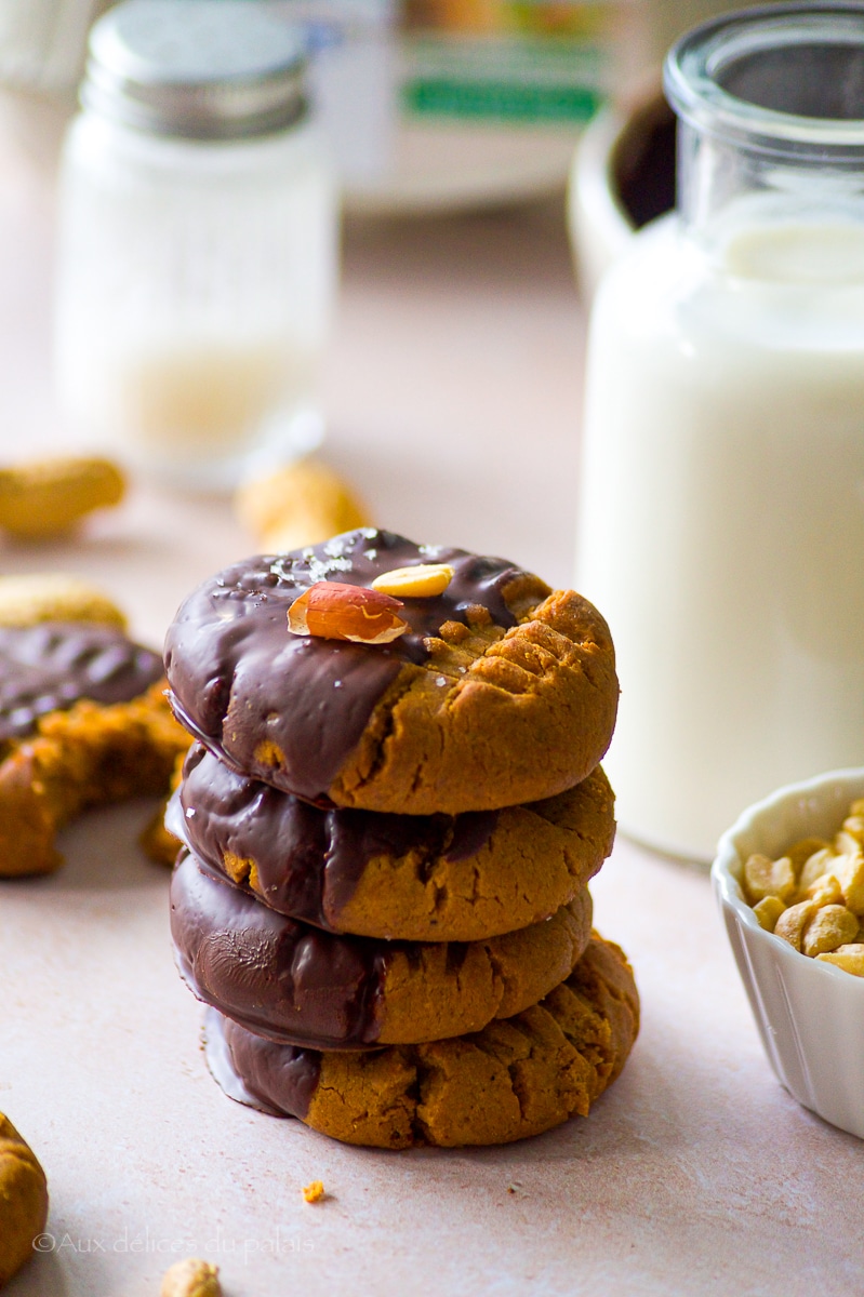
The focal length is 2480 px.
Which of the roasted peanut near <298, 507> and the chocolate-dipped cookie near <407, 692> is at the greater distance from the camera? Reply in plain English.
Answer:
The roasted peanut lies farther out.
Which one is deeper in the image, pixel <652, 695> or pixel <429, 749>? Reply in plain English.
Answer:
That's pixel <652, 695>.
When you look at this picture and think about how far things are from the camera, which would you say is nearer, pixel <26, 547> or pixel <42, 663>? Reply in plain English.
Answer:
Pixel <42, 663> sits closer.
